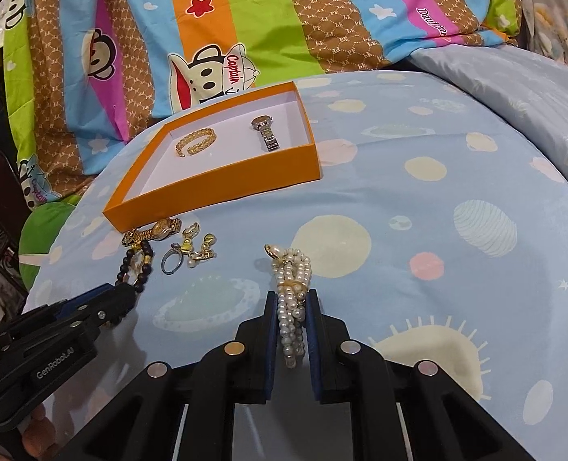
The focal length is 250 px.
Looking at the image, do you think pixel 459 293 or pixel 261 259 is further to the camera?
pixel 261 259

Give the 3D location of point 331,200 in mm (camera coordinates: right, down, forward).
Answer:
(33, -21, 174)

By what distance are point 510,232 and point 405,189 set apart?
8.3 cm

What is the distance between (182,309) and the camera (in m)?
0.145

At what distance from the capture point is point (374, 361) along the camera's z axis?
0.227 feet

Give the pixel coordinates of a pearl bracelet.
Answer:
(293, 265)

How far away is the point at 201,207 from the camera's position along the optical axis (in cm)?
20.7

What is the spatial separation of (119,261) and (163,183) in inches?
4.15

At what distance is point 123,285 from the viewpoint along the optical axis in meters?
0.147

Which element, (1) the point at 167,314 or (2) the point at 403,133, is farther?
(2) the point at 403,133

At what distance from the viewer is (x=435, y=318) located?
10.1cm

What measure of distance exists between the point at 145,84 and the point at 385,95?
0.591 meters

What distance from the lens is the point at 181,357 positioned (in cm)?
12.2

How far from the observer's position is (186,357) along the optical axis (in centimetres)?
12.2

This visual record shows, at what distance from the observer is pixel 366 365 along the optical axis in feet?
0.222

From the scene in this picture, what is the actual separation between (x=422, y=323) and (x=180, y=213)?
0.659ft

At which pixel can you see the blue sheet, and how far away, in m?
(453, 192), 0.149 m

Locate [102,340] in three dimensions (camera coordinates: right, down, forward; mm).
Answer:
(-139, 82, 142)

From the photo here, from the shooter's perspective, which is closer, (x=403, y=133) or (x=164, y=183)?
(x=403, y=133)
